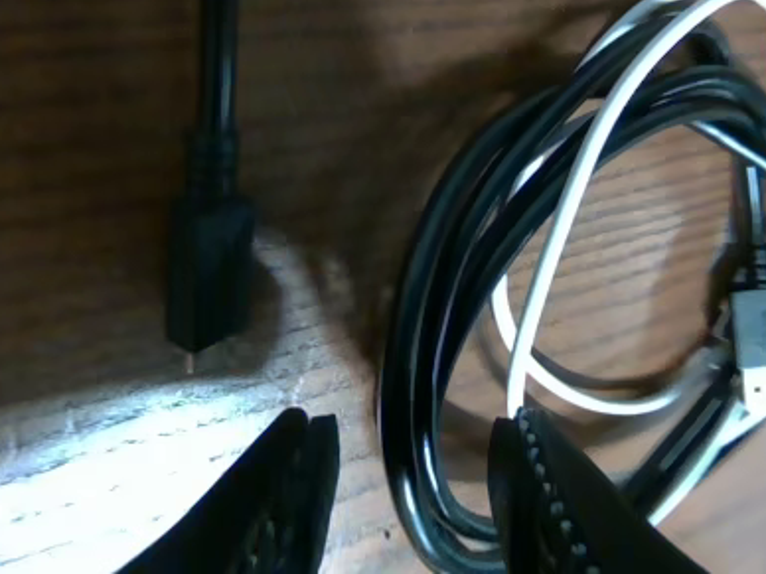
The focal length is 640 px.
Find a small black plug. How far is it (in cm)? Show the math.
Position in the image: (212, 212)
Edge pixels: (204, 347), (218, 142)
Size in the image = sqrt((218 - 204)**2 + (347 - 142)**2) = 205 px
Actual size ~ 2.9 cm
Depth = focal length * actual size / size in the image = 640 * 2.9 / 205 = 9.1 cm
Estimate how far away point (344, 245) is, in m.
0.10
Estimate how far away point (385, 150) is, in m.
0.10
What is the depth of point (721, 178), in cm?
15.1
